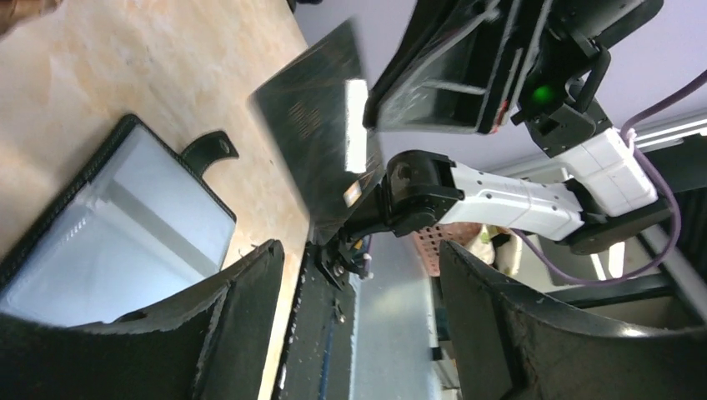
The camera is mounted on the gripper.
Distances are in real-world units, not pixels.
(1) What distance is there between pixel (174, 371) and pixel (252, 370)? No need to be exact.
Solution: 5 cm.
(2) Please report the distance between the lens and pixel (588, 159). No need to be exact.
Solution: 36 cm.
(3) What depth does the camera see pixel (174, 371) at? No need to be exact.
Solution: 6 cm.
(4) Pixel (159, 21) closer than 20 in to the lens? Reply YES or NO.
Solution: YES.
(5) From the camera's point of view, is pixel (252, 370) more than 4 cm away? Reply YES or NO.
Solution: YES.
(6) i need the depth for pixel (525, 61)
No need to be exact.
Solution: 21 cm.
